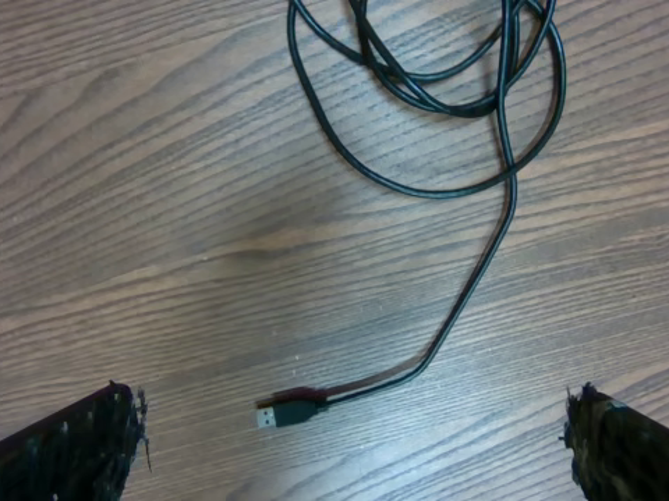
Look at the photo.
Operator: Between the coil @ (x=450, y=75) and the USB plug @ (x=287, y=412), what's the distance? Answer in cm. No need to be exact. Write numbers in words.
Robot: Twenty-four centimetres.
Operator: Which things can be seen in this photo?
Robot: A black cable with a USB plug lies on a wooden surface, with two dark gripper fingers at the edges.
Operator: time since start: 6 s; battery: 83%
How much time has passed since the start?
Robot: 6 s
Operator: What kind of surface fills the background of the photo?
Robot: A wood-grain surface
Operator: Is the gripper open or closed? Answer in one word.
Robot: Open
